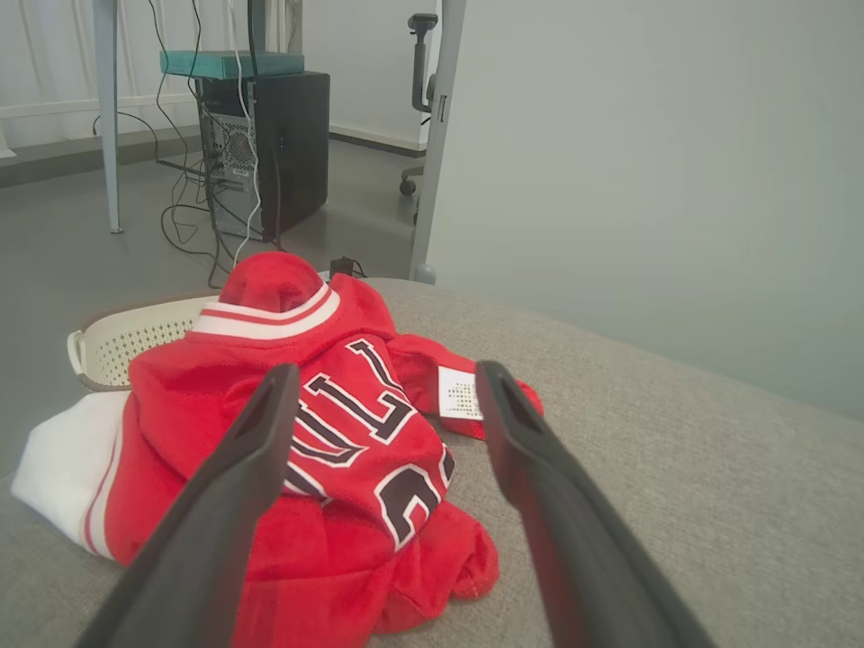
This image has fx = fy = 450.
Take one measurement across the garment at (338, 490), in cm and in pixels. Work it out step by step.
True size ≈ 19.1 cm
Endpoints: (137, 357), (488, 589)
Size in the image = sqrt((488 - 137)^2 + (589 - 357)^2) = 421 px
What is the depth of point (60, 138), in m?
1.880
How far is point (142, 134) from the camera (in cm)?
215.2
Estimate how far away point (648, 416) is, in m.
0.280
